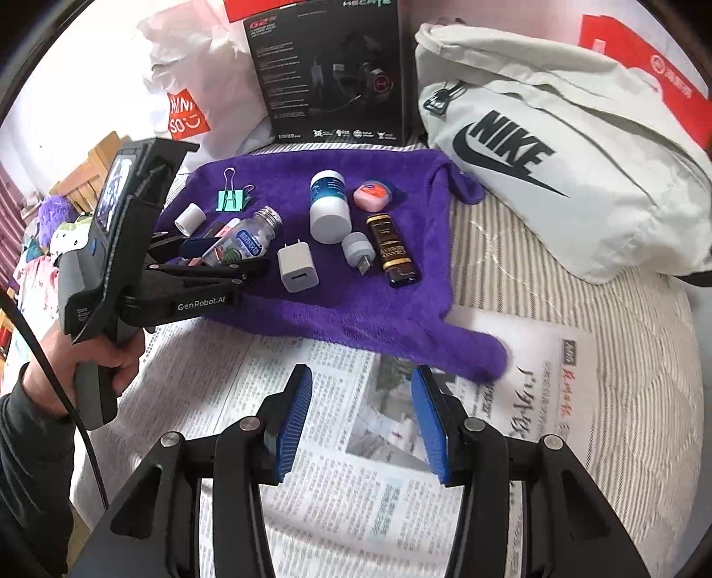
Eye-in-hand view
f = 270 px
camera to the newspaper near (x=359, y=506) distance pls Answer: 137 millimetres
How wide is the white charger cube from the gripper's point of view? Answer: 27 millimetres
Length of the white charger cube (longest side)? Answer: 38 millimetres
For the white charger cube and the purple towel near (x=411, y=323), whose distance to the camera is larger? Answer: The white charger cube
